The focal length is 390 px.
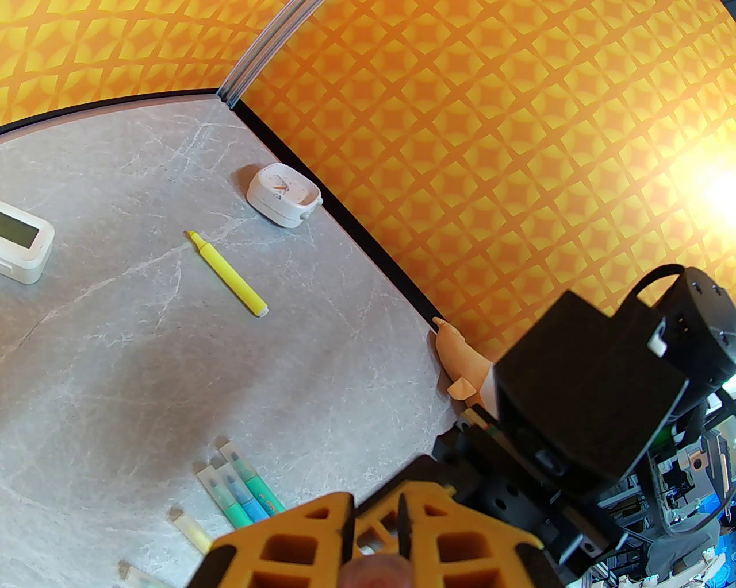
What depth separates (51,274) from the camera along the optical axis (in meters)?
0.238

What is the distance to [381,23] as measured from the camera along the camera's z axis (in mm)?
505

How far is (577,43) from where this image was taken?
1.381 ft

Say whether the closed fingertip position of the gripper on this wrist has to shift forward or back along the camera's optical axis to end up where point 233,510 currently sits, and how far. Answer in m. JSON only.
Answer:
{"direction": "forward", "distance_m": 0.163}

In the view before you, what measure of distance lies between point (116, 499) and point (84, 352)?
0.116 meters

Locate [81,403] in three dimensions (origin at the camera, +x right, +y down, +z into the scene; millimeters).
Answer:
(-211, 70, 217)

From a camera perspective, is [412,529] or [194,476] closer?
[412,529]

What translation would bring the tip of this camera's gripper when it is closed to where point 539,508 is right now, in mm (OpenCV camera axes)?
(72, 31, 31)

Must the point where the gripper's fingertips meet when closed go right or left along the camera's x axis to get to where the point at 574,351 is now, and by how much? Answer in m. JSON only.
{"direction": "right", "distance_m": 0.053}

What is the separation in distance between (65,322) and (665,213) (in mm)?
823

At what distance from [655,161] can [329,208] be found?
0.583 meters

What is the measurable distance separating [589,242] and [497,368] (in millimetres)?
613

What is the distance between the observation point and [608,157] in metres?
0.496

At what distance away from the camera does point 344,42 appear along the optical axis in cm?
54.0

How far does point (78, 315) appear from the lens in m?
0.246

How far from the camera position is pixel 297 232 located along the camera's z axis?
1.721ft

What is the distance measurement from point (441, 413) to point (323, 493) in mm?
256

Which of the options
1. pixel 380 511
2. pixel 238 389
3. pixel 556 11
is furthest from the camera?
pixel 556 11

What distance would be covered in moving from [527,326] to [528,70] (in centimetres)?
46.0

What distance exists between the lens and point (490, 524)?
6.8cm

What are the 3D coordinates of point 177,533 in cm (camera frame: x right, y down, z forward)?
(-13.8, 16.4, 21.8)

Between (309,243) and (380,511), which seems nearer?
(380,511)

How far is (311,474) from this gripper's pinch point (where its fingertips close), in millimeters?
272

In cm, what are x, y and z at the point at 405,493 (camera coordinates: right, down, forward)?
(0.9, 4.4, 8.5)

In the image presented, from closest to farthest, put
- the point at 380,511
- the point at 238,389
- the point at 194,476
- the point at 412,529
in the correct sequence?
1. the point at 412,529
2. the point at 380,511
3. the point at 194,476
4. the point at 238,389

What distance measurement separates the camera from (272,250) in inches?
18.37

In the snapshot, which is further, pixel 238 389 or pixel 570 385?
pixel 238 389
